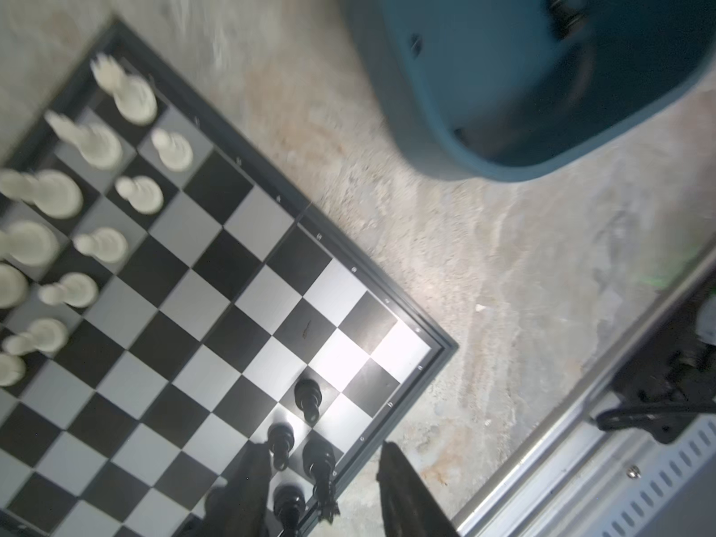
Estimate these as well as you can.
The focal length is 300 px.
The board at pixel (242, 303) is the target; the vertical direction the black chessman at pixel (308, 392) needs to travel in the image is up.
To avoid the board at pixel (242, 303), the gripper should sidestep right.
